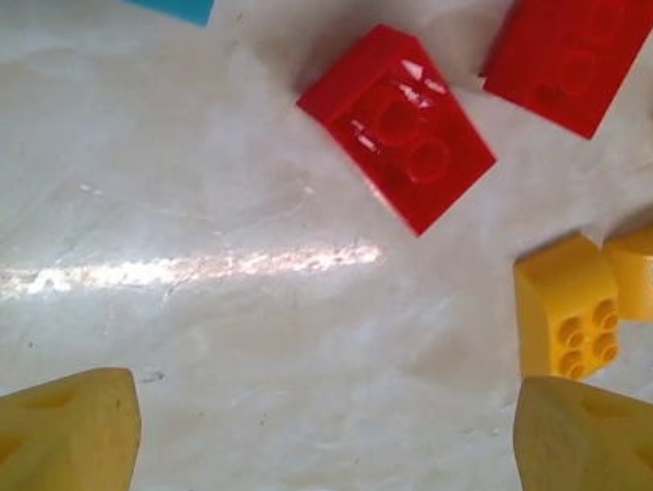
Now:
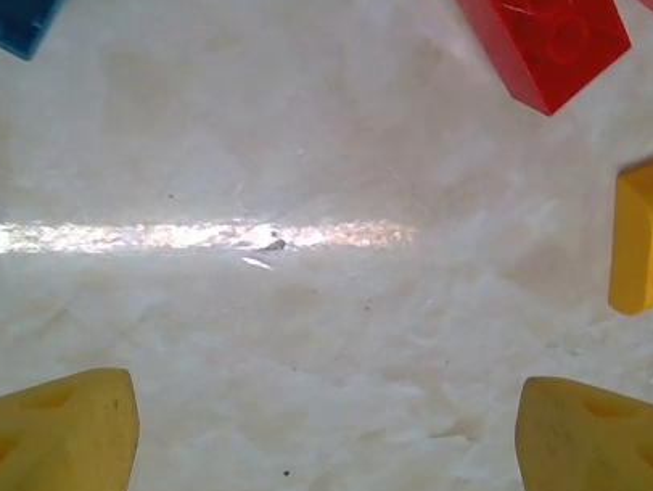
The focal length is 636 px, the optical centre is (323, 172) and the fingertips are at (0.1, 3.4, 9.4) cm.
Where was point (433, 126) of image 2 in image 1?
[308, 244]
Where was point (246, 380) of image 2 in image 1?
out of view
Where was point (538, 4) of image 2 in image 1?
[388, 133]
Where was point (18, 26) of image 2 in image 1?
out of view
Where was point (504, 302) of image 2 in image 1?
[410, 397]
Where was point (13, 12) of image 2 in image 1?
out of view
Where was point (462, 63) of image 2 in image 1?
[331, 180]
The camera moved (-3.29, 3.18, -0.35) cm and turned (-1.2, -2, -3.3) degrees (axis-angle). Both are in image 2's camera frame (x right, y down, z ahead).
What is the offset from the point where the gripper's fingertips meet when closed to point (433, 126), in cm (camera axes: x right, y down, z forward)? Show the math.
Match in image 1: (308, 244)
Lens distortion: small
Without the rotation = (308, 244) rotated by (1.2, 2, 3.3) degrees = (326, 230)
Parallax in x = 326 − 433 = -107 px
Pixels from centre = 326 − 323 = 3 px
Depth = (focal length × move right − pixels from centre × move ahead) / parallax = (636 × (-3.29) − 3 × (-0.35)) / (-107) = (-2092.44 − (-1.05)) / (-107) = -2091.39 / (-107) = 19.5 cm
Right of the camera = (x − centre x) × depth / focal length = (433 − 323) × 19.5 / 636 = 3.4 cm
Down from the camera = (y − centre y) × depth / focal length = (126 − 172) × 19.5 / 636 = -1.4 cm
From the fingertips = (right, down, depth) − fingertips = (3.4, -1.4, 19.5) − (0.1, 3.4, 9.4) = (3.3, -4.8, 10.1) cm
Between the fingers? no
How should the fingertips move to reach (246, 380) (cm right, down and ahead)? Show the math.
Match in image 1: out of view, so can't triangulate
Estimated depth ≈ 21.3 cm
Right of the camera = (x − centre x) × depth / focal length = (246 − 323) × 21.3 / 636 = -2.6 cm
Down from the camera = (y − centre y) × depth / focal length = (380 − 172) × 21.3 / 636 = 7.0 cm
From the fingertips = (right, down, depth) − fingertips = (-2.6, 7.0, 21.3) − (0.1, 3.4, 9.4) = (-2.7, 3.6, 11.9) cm
Between the fingers? no
